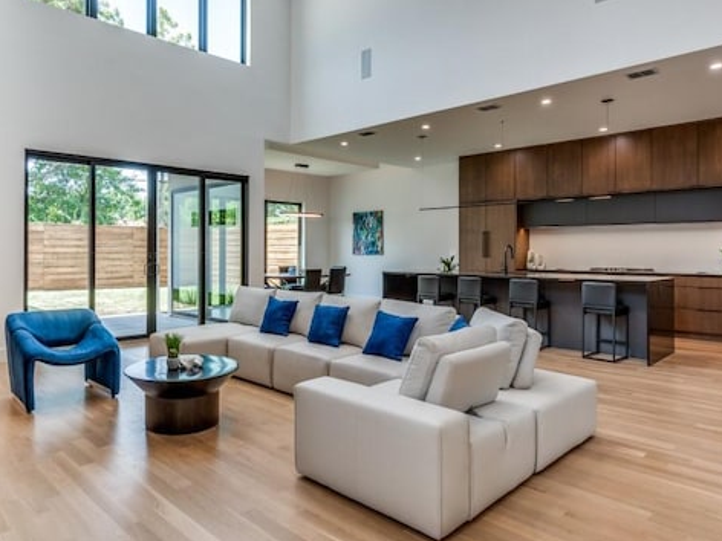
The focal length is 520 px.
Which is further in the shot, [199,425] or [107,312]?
[107,312]

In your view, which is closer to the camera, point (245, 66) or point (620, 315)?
point (620, 315)

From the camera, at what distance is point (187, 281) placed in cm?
796

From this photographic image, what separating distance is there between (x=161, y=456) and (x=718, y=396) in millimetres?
4845

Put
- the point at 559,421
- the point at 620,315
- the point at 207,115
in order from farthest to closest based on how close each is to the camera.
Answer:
the point at 207,115, the point at 620,315, the point at 559,421

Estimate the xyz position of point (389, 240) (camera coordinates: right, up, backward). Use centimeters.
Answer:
(62, 71, -1232)

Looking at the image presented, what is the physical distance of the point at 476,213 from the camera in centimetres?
1028

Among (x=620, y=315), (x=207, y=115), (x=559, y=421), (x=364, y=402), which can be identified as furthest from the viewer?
(x=207, y=115)

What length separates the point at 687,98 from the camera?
6.62 meters

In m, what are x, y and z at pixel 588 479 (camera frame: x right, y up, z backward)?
(1.31, -1.22, -3.24)

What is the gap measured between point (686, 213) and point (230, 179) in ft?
22.8

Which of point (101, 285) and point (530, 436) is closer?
point (530, 436)

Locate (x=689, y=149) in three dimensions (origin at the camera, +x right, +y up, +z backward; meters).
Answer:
(4.66, 1.76, -7.91)

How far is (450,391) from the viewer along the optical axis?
9.01ft

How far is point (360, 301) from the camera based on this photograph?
5056 mm

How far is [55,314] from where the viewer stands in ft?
15.8

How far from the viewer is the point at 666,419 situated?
4.39 m

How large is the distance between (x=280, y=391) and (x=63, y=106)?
4619 millimetres

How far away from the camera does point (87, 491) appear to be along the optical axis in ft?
9.19

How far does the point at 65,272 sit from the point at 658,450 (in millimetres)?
6434

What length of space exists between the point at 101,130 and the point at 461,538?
21.2 ft

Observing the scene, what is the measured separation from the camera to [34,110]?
598 centimetres

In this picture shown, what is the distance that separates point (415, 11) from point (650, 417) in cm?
558
